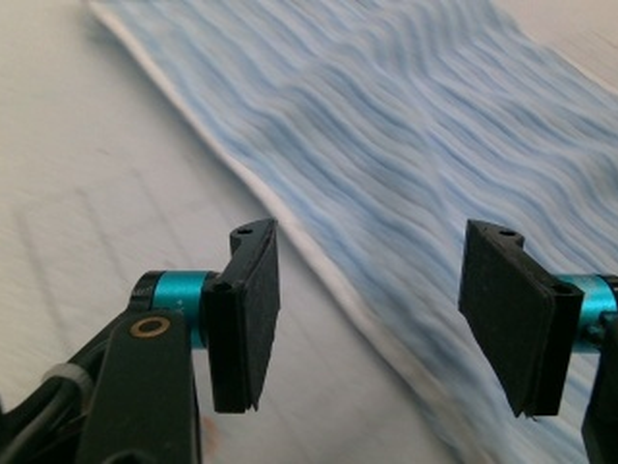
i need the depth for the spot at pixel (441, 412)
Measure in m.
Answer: 0.124 m
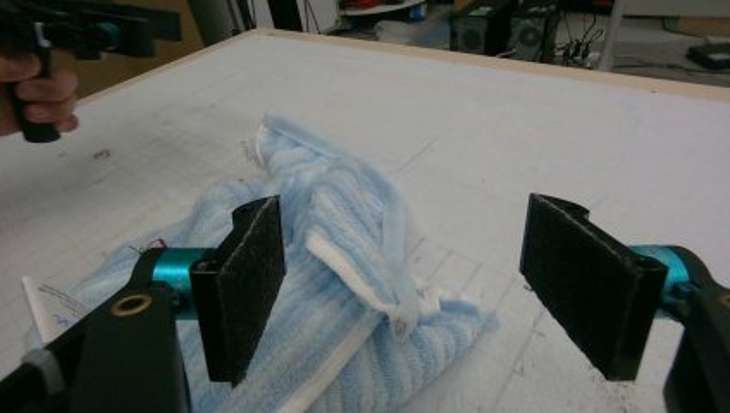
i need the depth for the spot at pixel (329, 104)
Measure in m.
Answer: 0.400 m
